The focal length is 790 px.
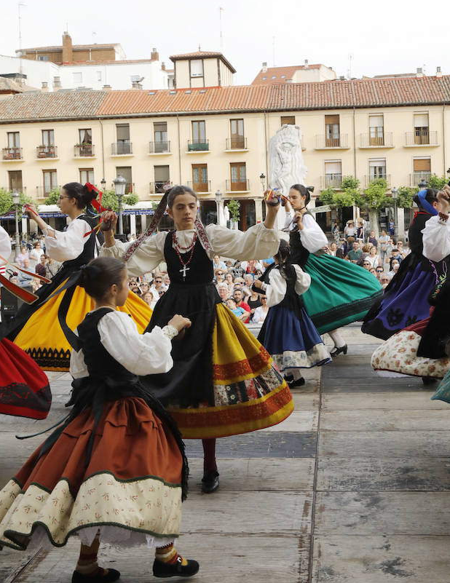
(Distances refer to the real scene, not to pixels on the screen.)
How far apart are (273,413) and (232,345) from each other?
360 mm

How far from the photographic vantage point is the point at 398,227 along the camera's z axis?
36.6 metres

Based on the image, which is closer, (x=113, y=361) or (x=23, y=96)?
(x=113, y=361)

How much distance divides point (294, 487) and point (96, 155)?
36120 mm

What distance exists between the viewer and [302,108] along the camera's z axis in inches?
1451

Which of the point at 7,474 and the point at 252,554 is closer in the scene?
the point at 252,554

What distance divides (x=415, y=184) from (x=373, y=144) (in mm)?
2728

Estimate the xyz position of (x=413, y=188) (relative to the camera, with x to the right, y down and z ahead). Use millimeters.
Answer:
(8658, -4738, 36301)

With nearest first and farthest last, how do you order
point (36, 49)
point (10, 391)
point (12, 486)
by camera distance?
point (12, 486) → point (10, 391) → point (36, 49)

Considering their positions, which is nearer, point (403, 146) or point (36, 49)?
point (403, 146)

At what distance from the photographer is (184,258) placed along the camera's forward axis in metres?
3.71

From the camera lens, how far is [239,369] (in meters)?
3.57

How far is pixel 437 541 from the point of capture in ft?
9.66

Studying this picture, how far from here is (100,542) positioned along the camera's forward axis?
3.06 m

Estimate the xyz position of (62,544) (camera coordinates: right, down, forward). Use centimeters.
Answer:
(-50, 78, 242)

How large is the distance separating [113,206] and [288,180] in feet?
52.7

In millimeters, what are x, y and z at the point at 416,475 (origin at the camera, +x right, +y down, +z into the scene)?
(897, 865, 3713)

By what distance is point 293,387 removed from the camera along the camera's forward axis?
5991 mm

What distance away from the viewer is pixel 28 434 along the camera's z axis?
479 centimetres

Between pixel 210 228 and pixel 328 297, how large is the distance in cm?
289

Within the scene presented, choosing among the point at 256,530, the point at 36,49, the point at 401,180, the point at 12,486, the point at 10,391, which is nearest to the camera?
the point at 12,486

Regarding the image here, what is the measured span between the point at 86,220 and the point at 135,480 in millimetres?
2899

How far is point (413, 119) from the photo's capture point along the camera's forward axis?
37.1 metres
